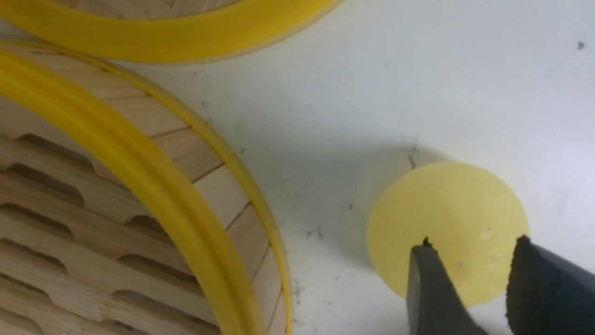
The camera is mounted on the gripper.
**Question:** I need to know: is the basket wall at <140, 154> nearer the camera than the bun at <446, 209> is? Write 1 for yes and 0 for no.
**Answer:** 1

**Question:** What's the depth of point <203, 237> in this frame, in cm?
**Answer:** 12.1cm or so.

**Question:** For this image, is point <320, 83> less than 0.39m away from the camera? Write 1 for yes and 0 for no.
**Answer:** 1

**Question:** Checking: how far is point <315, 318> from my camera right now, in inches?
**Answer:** Roughly 7.5in.

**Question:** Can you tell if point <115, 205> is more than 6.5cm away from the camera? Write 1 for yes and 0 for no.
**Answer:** 1

